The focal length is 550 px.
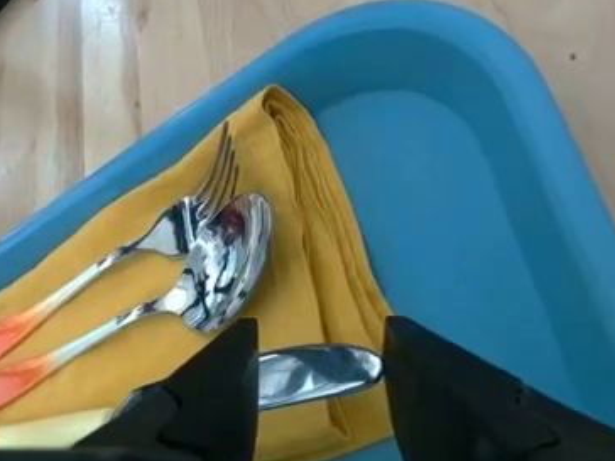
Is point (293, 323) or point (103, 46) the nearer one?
point (293, 323)

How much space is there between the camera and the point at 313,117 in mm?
202

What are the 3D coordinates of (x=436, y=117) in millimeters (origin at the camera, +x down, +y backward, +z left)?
(-35, -173, -40)

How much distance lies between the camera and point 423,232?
0.540ft

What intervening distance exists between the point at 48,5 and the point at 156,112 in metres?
0.193

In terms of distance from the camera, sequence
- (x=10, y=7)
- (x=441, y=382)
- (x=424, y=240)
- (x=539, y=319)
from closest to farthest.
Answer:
1. (x=441, y=382)
2. (x=539, y=319)
3. (x=424, y=240)
4. (x=10, y=7)

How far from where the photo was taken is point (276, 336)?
16.6 cm

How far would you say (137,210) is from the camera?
225 mm

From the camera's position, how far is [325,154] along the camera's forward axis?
0.191m

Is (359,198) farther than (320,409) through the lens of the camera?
Yes

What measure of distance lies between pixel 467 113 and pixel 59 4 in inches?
12.91

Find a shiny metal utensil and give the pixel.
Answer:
(318,370)

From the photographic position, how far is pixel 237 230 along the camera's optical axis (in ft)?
0.555

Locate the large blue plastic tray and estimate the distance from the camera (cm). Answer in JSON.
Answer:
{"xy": [517, 276], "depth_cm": 14.6}

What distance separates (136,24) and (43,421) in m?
0.214

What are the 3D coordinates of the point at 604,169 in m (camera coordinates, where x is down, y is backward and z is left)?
(-0.015, -0.145, -0.075)

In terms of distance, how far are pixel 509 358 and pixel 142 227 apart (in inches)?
5.87

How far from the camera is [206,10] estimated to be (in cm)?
26.6

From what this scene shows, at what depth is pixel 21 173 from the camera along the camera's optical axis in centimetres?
33.0
